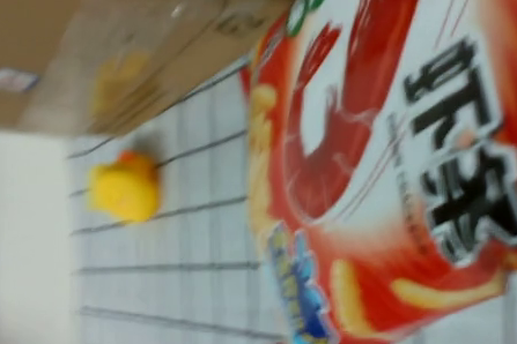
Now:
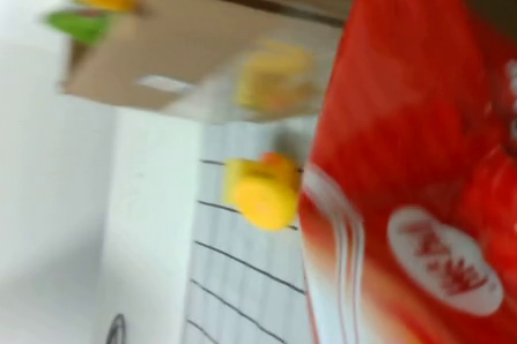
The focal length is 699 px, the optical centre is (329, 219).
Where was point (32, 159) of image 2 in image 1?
out of view
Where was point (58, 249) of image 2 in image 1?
out of view
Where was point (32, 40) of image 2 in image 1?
out of view
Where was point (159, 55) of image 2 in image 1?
out of view
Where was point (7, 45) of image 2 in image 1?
out of view
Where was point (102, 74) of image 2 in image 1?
out of view
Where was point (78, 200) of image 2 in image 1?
out of view
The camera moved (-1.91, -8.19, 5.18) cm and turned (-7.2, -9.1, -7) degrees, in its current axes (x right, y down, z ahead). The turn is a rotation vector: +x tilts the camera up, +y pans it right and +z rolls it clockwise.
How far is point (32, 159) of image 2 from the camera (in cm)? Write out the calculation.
Match in image 1: out of view, so can't triangulate
Depth ≈ 143.6 cm
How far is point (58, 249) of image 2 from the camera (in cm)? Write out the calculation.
Match in image 1: out of view, so can't triangulate
Depth ≈ 146.4 cm
